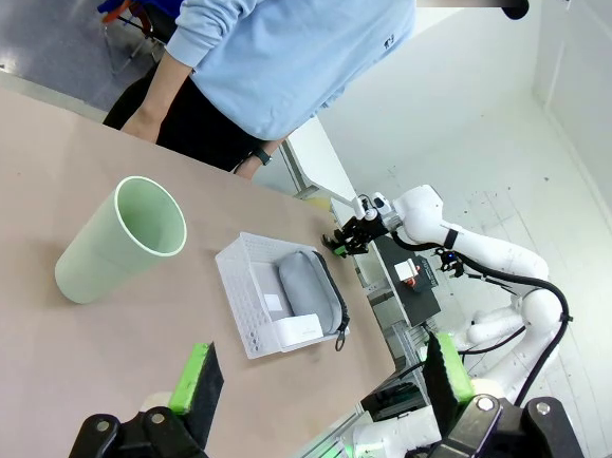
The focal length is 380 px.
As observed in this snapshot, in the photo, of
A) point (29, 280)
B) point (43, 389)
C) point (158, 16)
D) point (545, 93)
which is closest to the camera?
point (43, 389)

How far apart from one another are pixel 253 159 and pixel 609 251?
304.5 centimetres

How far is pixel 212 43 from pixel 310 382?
26.70 inches

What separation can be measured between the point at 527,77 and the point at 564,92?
40.4 centimetres

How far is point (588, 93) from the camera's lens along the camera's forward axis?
2246 mm

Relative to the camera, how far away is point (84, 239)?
0.334 meters

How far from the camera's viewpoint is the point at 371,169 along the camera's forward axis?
11.015ft

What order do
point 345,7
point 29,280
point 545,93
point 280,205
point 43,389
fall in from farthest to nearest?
1. point 545,93
2. point 280,205
3. point 345,7
4. point 29,280
5. point 43,389

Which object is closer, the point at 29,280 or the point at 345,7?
the point at 29,280

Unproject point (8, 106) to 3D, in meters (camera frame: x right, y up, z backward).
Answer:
(-0.410, 0.172, -0.397)

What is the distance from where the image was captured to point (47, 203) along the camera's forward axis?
0.408m

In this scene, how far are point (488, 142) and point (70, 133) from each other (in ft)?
11.298

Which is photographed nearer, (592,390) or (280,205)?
(280,205)

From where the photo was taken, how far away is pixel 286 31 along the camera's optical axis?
680mm

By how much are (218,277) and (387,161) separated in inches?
114.67

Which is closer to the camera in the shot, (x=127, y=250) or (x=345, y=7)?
(x=127, y=250)

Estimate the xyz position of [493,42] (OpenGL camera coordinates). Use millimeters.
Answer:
(1349, 1333, -2295)

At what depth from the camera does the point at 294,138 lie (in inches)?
55.65

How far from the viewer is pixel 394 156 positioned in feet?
10.800

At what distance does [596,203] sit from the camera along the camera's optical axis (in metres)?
2.588

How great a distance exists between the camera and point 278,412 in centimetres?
60.0

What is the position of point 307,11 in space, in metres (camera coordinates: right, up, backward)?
(0.005, 0.419, -0.654)

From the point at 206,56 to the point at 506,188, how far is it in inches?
120.39
